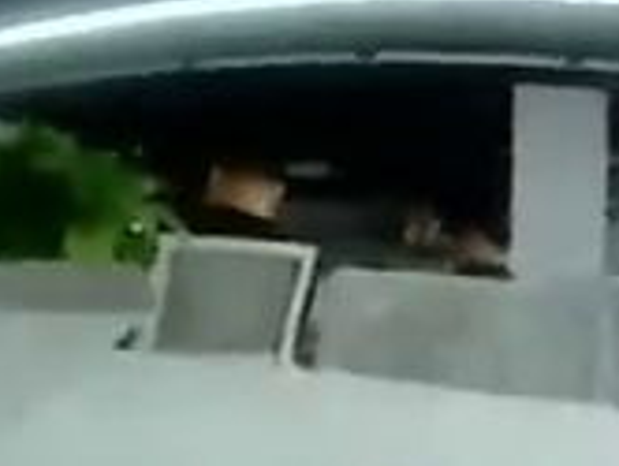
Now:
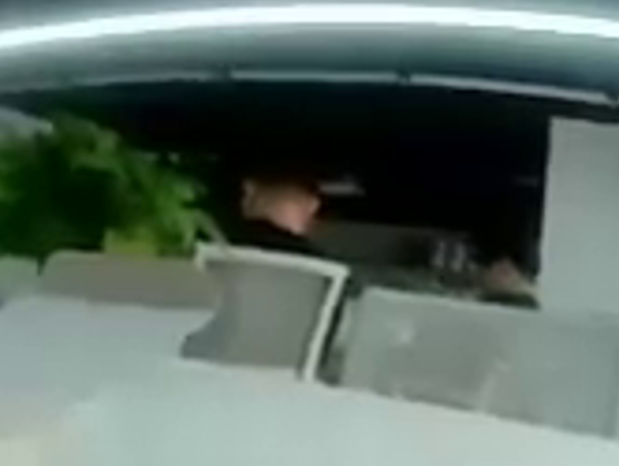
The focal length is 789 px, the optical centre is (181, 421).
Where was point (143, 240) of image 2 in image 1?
[102, 239]
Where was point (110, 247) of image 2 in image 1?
[69, 249]
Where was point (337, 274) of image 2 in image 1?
[307, 256]
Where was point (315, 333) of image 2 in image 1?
[288, 317]
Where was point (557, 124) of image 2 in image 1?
[520, 92]
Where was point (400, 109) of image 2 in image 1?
[363, 89]
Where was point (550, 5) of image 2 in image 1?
out of view
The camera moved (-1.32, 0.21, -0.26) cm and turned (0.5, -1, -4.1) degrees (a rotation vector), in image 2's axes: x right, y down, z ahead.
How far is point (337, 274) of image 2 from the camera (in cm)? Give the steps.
In image 1: (307, 256)
Lens distortion: small
With the camera's turn undone = (307, 256) rotated by (-0.5, 1, 4.1) degrees = (332, 273)
Shift in x = 332 - 337 = -5 px, too small to triangulate
Depth by eye ≈ 195.2 cm
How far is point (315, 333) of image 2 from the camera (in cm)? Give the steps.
In image 1: (288, 317)
Lens distortion: small
With the camera's turn undone = (288, 317) rotated by (-0.5, 1, 4.1) degrees = (309, 332)
Shift in x = 309 - 315 = -6 px, too small to triangulate
Depth by eye ≈ 202.1 cm
